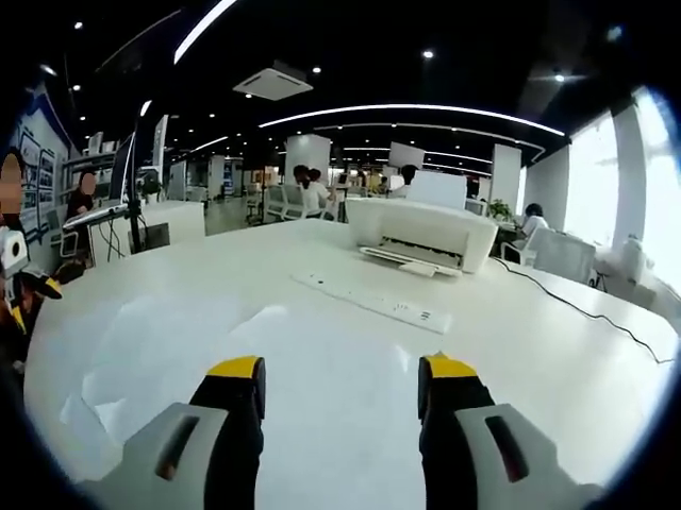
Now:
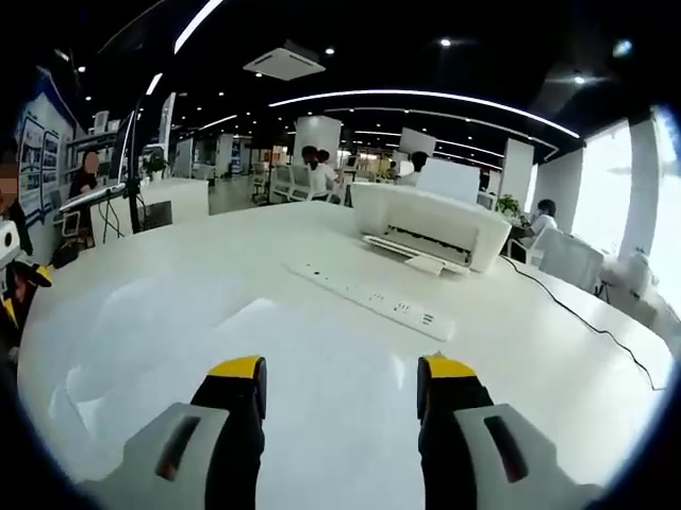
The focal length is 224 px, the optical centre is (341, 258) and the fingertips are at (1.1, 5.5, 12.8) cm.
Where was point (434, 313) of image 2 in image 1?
[431, 311]
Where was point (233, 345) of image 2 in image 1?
[246, 349]
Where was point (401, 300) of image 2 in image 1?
[399, 301]
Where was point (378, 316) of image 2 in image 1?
[378, 315]
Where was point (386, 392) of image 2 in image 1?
[389, 386]
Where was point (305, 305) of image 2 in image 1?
[311, 309]
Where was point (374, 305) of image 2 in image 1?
[374, 306]
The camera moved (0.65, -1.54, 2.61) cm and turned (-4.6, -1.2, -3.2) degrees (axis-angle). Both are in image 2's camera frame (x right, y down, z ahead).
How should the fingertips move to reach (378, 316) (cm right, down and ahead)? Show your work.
Match in image 1: (378, 315)
Lens distortion: too large to triangulate
Depth ≈ 29.4 cm
Right of the camera ≈ 5.0 cm
Down from the camera ≈ 7.8 cm
From the fingertips = (right, down, depth) - fingertips = (5.0, 7.8, 29.4) - (1.1, 5.5, 12.8) = (3.9, 2.3, 16.6) cm
Would closing now pinch that exact spot? no
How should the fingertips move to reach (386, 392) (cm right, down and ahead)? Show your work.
Match in image 1: (389, 386)
Lens distortion: too large to triangulate
Depth ≈ 18.0 cm
Right of the camera ≈ 4.3 cm
Down from the camera ≈ 12.6 cm
From the fingertips = (right, down, depth) - fingertips = (4.3, 12.6, 18.0) - (1.1, 5.5, 12.8) = (3.2, 7.1, 5.2) cm
Would closing now pinch that exact spot? no
